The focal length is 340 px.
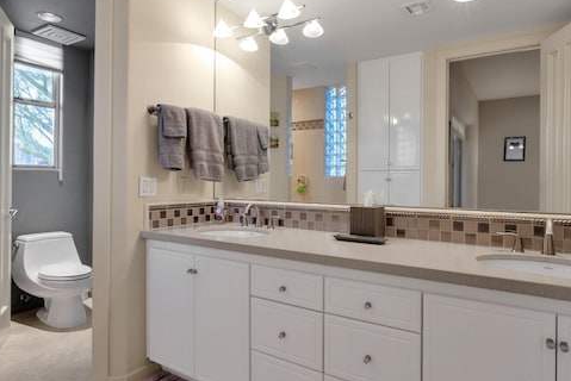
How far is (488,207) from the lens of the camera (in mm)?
1514

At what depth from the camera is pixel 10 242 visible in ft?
7.71

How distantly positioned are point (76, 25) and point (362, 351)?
3.05 metres

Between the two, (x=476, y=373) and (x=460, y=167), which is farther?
(x=460, y=167)

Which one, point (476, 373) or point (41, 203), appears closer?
point (476, 373)

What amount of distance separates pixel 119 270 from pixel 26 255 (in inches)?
55.3

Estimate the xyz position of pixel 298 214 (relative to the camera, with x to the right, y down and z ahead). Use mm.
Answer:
(79, 144, 2064)

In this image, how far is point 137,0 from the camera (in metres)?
1.84

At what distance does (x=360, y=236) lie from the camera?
1.63 metres

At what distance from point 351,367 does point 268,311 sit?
0.39 meters

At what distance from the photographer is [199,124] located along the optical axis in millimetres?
2068

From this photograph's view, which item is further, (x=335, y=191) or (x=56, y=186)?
(x=56, y=186)

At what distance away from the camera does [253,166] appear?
2311 millimetres

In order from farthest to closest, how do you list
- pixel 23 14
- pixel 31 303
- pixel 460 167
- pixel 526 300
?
pixel 31 303 → pixel 23 14 → pixel 460 167 → pixel 526 300

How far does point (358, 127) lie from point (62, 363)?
7.42ft

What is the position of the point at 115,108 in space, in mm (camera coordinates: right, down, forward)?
(-906, -436, 1813)

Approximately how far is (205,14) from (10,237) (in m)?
2.00

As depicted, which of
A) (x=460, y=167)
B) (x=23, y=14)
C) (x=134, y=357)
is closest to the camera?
(x=460, y=167)

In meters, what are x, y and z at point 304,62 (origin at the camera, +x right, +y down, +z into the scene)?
(0.12, -0.79, 2.10)

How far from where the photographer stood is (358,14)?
1.90 meters

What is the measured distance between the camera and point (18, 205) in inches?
111

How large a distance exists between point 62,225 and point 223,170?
72.8 inches

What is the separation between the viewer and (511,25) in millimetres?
1460
